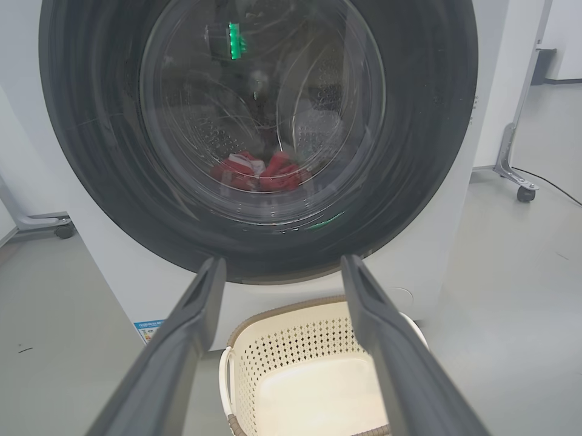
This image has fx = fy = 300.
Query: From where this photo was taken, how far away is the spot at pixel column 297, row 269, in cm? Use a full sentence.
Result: The camera sees the spot at pixel column 297, row 269 at a depth of 41.6 centimeters.
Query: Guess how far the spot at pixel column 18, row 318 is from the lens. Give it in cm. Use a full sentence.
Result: The z-distance from the camera to the spot at pixel column 18, row 318 is 69.2 centimeters.
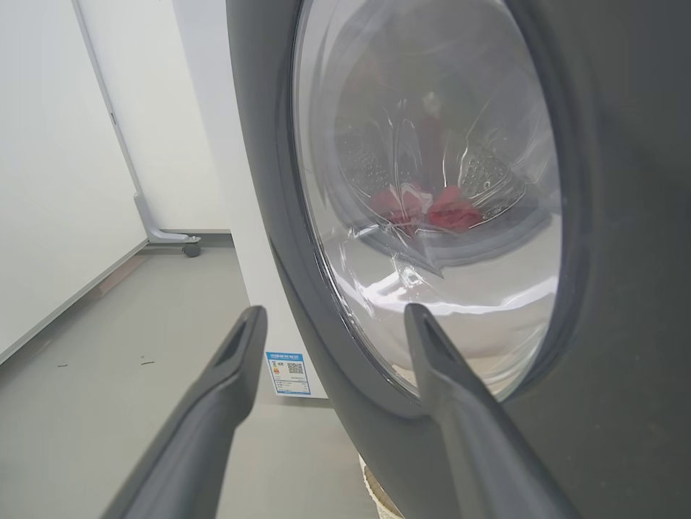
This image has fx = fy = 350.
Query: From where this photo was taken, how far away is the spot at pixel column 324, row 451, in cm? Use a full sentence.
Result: The camera sees the spot at pixel column 324, row 451 at a depth of 54.6 centimeters.
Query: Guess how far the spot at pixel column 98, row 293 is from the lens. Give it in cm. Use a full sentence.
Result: The z-distance from the camera to the spot at pixel column 98, row 293 is 100.3 centimeters.
